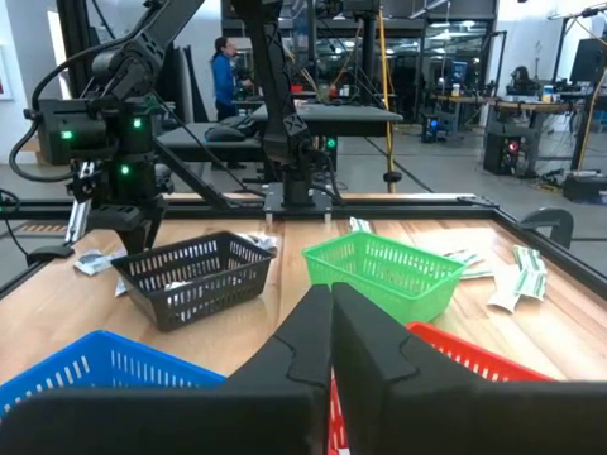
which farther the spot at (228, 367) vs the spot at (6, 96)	the spot at (6, 96)
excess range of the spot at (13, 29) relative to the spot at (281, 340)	3.60 m
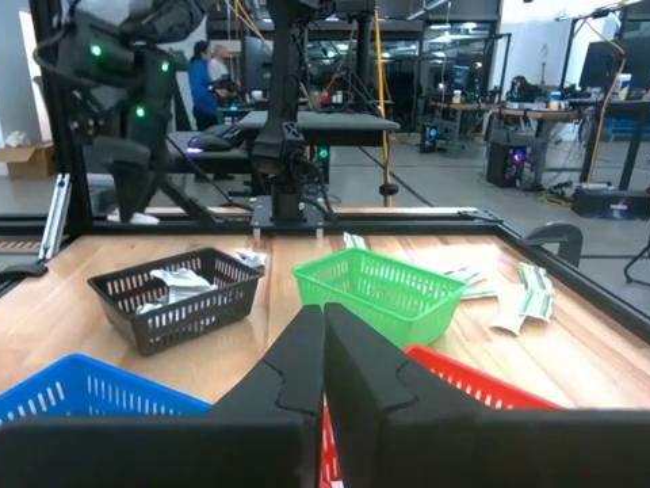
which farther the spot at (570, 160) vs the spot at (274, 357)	the spot at (570, 160)
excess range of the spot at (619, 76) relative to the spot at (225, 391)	3.11 m
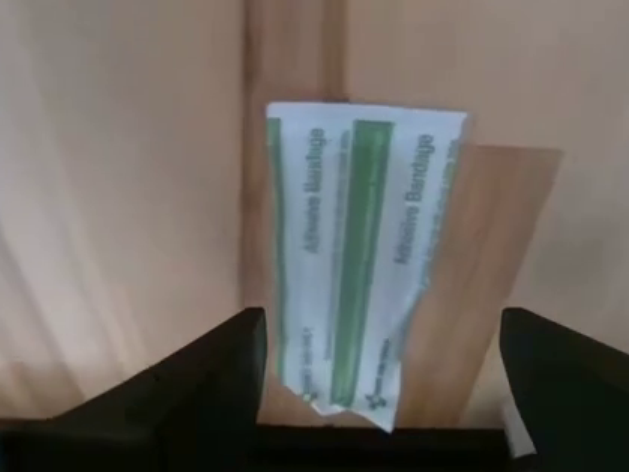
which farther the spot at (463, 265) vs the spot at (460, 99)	the spot at (463, 265)
